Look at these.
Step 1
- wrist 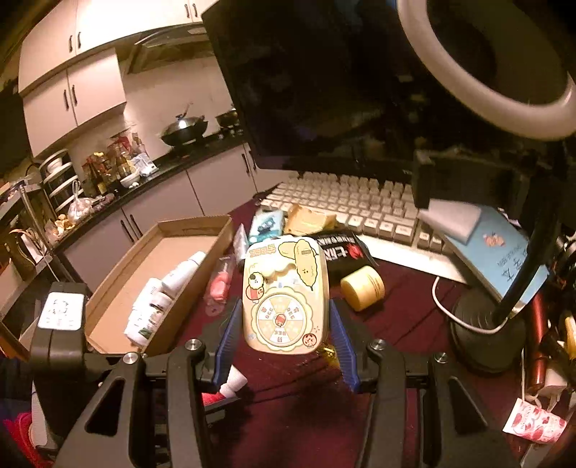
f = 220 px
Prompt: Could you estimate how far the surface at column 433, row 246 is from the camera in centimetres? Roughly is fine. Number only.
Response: 24

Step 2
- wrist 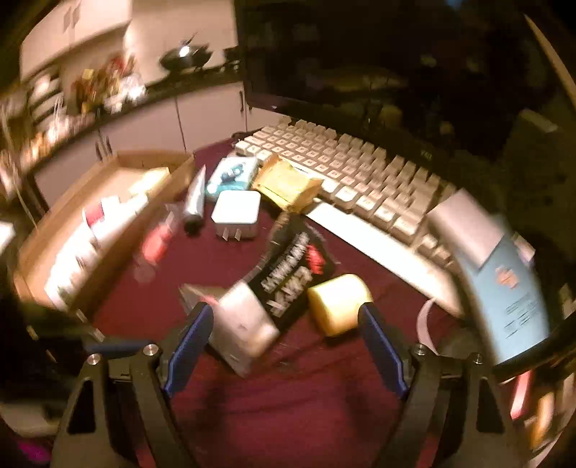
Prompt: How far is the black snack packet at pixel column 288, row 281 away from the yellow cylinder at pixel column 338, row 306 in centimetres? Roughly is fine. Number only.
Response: 4

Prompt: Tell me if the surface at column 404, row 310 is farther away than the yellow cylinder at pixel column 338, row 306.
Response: Yes

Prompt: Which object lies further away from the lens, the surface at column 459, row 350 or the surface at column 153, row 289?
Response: surface at column 153, row 289

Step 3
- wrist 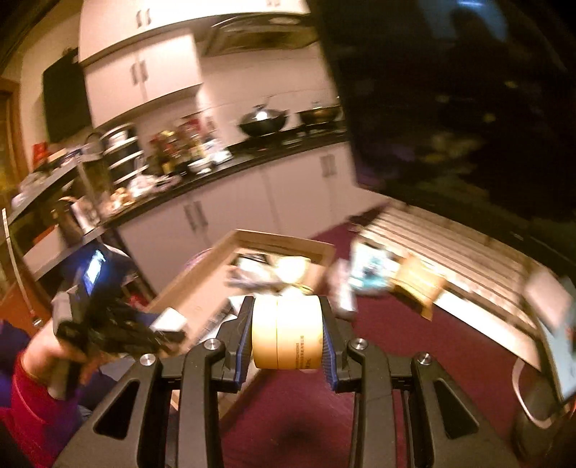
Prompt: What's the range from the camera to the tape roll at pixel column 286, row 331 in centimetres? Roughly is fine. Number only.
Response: 10

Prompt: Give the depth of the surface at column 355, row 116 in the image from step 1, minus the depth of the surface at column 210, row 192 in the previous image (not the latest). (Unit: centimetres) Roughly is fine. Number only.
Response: 5

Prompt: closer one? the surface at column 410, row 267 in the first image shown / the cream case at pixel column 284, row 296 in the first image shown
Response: cream case at pixel column 284, row 296 in the first image shown

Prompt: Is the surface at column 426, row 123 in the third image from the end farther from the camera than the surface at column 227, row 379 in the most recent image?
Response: Yes

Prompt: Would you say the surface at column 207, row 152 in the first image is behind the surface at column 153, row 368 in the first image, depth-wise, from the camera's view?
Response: Yes

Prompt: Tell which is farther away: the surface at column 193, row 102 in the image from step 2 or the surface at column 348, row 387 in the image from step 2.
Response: surface at column 193, row 102 in the image from step 2

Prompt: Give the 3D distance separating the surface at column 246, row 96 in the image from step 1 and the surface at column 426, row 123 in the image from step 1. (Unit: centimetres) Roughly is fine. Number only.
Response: 35

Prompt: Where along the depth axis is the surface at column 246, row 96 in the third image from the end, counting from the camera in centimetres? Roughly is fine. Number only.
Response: 39

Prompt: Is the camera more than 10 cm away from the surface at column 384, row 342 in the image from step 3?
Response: Yes

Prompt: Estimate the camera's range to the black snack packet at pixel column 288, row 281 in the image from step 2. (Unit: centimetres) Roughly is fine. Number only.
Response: 15

